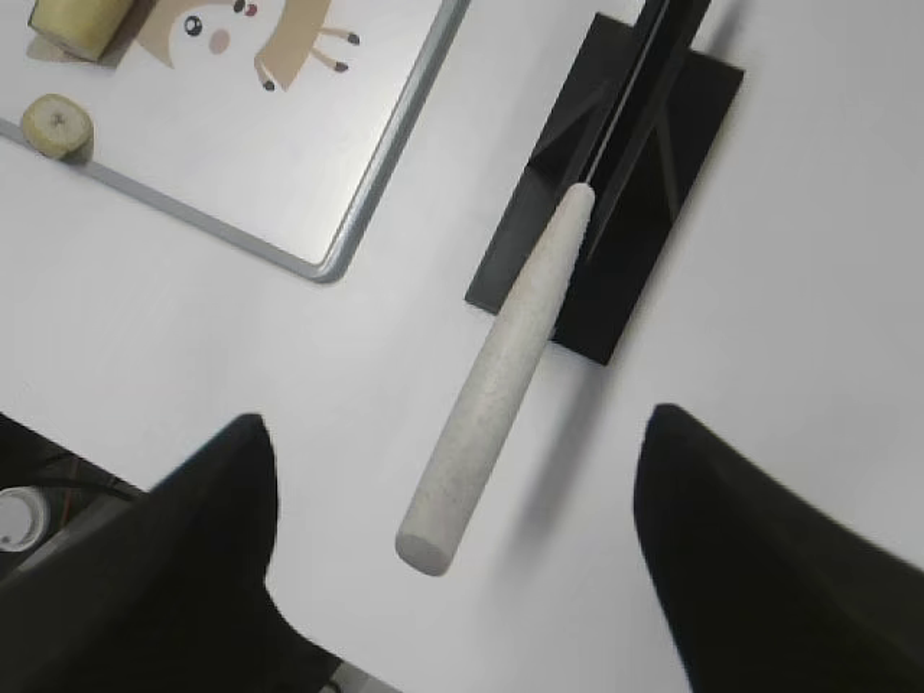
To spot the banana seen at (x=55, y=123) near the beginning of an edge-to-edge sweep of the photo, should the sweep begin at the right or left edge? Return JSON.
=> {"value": "left"}
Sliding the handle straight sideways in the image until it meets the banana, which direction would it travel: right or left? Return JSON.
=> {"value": "left"}
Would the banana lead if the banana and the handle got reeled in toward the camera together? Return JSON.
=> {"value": "no"}
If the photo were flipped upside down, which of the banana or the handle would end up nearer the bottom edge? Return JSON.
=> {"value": "the banana"}
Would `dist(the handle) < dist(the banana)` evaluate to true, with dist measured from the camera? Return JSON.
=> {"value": "yes"}
